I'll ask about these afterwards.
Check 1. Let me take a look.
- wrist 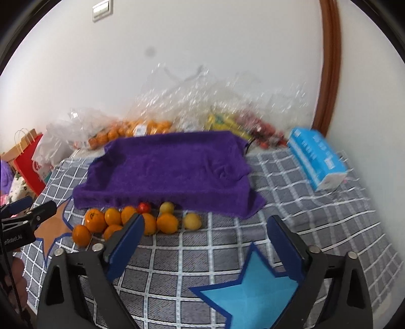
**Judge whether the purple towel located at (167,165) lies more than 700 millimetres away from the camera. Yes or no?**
no

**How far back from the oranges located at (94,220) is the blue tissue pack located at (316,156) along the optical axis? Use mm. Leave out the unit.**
57

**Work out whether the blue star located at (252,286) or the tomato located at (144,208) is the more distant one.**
tomato

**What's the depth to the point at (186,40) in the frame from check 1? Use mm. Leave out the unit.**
344

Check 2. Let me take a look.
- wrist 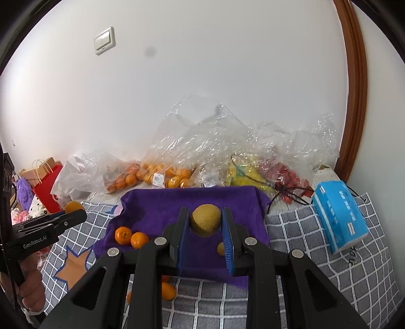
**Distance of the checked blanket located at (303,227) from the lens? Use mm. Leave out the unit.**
271

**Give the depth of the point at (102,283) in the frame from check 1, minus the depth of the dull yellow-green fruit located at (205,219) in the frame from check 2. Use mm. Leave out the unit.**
-70

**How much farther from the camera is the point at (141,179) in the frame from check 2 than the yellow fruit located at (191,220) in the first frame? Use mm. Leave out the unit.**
275

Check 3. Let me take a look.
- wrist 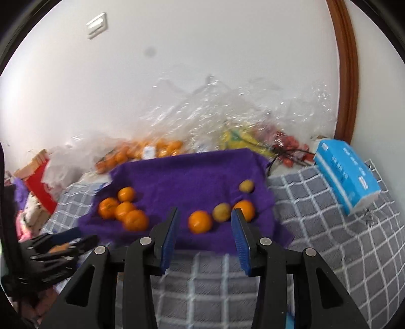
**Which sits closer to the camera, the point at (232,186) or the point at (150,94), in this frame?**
point at (232,186)

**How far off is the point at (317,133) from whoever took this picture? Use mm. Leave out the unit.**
391

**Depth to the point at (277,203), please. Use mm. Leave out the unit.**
247

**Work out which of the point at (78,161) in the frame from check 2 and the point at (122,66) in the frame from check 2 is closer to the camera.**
point at (122,66) in the frame from check 2

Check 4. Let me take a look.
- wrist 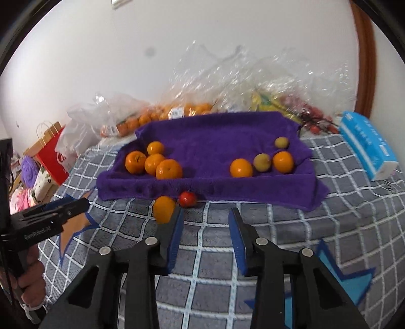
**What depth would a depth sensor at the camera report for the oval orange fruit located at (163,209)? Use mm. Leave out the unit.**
191

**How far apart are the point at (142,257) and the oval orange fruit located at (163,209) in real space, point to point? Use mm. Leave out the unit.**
130

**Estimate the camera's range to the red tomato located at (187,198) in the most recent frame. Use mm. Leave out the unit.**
202

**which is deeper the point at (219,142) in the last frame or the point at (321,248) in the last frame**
point at (219,142) in the last frame

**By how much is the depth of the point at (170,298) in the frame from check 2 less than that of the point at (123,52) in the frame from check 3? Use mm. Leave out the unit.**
126

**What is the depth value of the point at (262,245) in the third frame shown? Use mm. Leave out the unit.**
72

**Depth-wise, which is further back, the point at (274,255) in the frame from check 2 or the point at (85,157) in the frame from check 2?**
point at (85,157) in the frame from check 2

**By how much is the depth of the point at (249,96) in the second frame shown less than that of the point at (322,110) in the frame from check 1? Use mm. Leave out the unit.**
60

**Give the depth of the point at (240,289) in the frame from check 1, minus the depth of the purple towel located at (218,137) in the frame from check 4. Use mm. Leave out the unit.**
-172

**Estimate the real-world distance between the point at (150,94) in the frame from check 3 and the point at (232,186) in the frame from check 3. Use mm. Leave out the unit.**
302

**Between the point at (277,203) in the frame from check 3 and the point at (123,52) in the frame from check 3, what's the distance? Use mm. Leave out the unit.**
570

